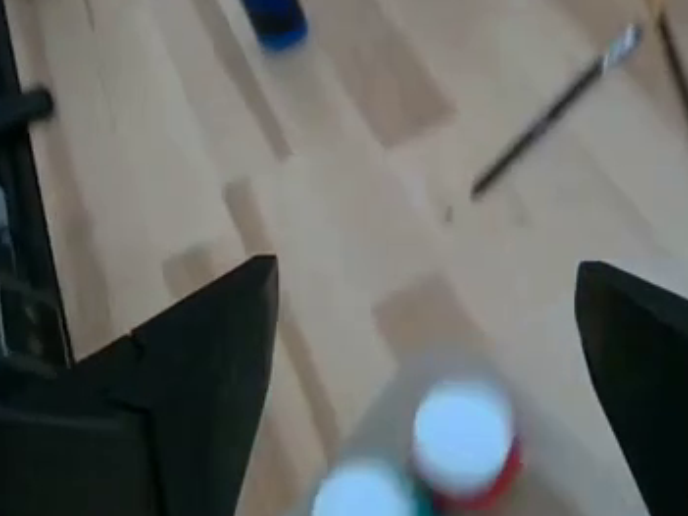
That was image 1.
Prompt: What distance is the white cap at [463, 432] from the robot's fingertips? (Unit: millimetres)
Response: 85

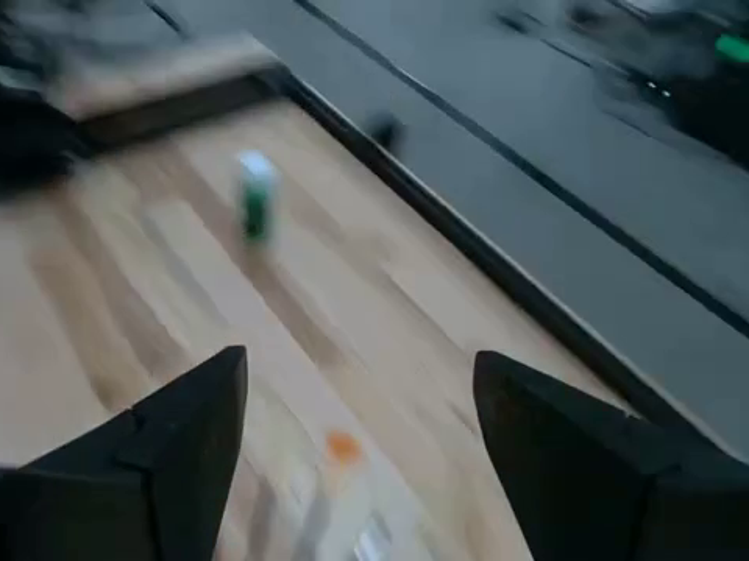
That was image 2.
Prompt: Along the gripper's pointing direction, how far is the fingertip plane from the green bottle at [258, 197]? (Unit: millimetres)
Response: 403

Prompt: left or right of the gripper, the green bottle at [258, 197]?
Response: left

